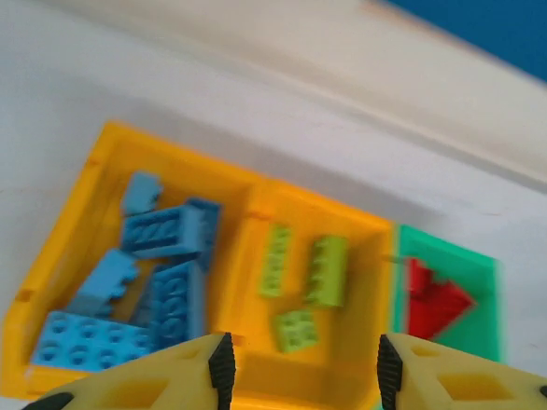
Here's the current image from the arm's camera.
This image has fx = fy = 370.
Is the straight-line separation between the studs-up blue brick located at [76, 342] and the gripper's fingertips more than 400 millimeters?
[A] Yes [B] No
[B]
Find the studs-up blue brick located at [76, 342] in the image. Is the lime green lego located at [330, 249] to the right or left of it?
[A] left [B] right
[B]
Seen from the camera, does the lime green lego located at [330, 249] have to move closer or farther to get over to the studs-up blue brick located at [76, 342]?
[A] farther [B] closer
[B]
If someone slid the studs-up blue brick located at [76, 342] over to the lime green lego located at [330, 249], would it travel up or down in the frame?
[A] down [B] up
[B]
